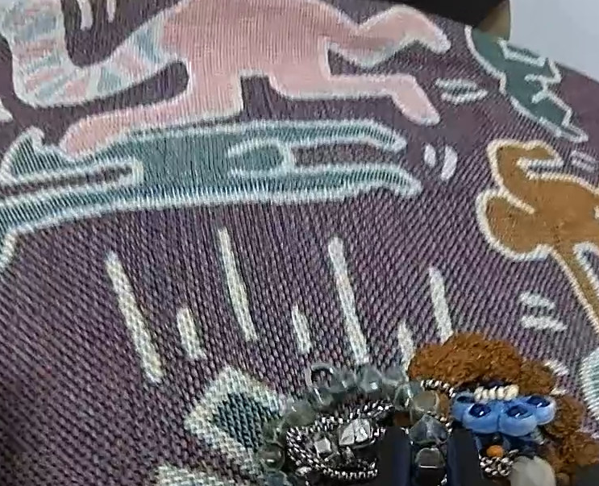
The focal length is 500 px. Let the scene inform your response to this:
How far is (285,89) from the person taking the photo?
30.4 cm

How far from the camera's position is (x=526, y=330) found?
0.685 feet

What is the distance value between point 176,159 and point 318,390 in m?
0.14

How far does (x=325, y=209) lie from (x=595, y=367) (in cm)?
15.2

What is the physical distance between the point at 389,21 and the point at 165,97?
7.01 inches

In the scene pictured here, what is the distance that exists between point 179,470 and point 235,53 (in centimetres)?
25.8

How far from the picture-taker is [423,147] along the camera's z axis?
289mm

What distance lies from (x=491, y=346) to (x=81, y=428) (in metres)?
0.15

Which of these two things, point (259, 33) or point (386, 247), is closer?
point (386, 247)

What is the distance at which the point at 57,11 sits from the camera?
0.944 feet

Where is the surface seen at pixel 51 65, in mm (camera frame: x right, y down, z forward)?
(-169, -119, 285)

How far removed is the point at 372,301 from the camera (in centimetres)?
20.4

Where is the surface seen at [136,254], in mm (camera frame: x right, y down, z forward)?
(-69, 3, 200)

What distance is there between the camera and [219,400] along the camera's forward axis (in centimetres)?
16.4

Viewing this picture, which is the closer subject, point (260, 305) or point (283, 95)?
point (260, 305)

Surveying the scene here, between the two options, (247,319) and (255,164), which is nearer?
(247,319)

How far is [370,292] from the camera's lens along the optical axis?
8.19 inches

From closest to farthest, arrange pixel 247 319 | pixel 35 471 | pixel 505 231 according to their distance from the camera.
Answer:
pixel 35 471 < pixel 247 319 < pixel 505 231

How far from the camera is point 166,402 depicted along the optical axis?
161 mm

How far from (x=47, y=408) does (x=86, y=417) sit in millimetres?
16

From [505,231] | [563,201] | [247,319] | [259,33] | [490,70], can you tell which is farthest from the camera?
[490,70]

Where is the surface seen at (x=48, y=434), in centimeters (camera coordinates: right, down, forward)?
(-8.9, 5.9, 14.5)

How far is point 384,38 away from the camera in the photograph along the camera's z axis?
34.5cm
